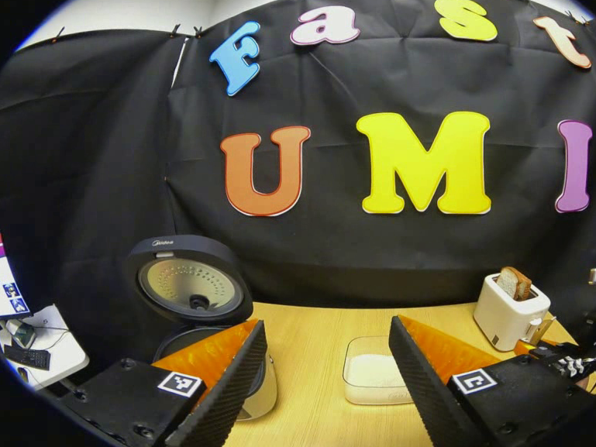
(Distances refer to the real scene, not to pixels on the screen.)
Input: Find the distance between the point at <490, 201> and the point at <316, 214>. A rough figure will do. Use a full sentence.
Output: As the crow flies, the point at <490, 201> to the point at <316, 214> is 459 millimetres.
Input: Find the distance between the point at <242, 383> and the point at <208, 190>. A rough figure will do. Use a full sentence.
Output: As the crow flies, the point at <242, 383> to the point at <208, 190> is 787 millimetres.
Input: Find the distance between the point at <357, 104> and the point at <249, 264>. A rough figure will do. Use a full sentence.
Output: As the crow flies, the point at <357, 104> to the point at <249, 264> is 611 millimetres.
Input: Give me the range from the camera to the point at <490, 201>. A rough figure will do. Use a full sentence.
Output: The point at <490, 201> lies at roughly 455 millimetres from the camera.
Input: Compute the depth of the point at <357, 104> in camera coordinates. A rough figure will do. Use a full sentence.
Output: The estimated depth of the point at <357, 104> from the camera is 536 millimetres.
